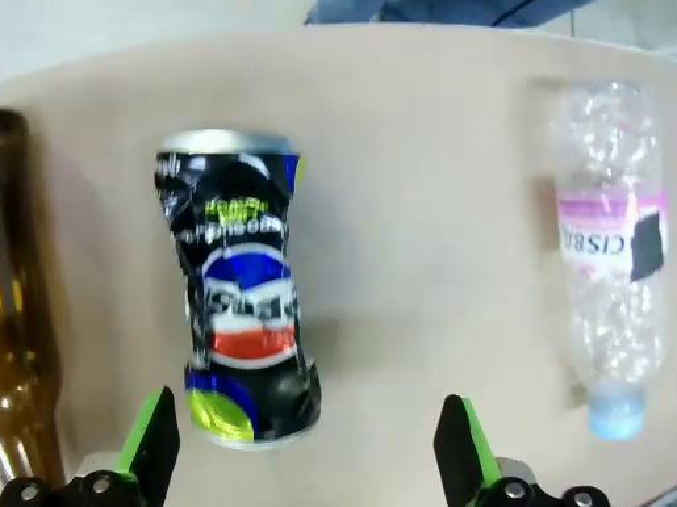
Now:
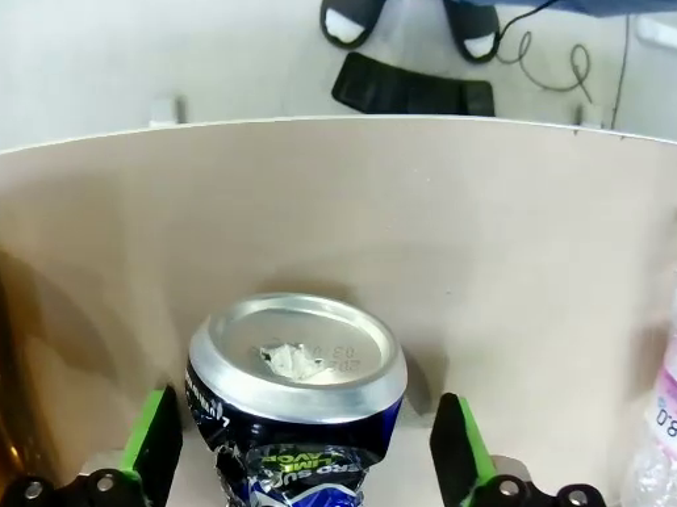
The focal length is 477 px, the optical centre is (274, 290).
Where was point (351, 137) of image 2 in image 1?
[268, 40]
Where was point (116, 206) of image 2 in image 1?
[120, 93]
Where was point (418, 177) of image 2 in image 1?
[315, 62]
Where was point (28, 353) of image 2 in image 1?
[44, 213]
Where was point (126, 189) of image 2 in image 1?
[127, 82]
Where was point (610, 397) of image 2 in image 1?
[521, 243]
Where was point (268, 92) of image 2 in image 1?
hidden
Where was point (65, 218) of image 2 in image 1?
[84, 104]
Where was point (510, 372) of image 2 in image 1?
[417, 209]
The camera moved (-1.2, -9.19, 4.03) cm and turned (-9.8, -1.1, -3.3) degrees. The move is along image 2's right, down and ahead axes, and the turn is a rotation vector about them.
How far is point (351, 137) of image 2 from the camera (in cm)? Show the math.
Match in image 1: (268, 40)
Lens distortion: too large to triangulate
Estimated depth ≈ 11.7 cm
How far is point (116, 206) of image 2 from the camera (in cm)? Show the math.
Match in image 1: (120, 93)
Lens distortion: too large to triangulate
Estimated depth ≈ 12.3 cm
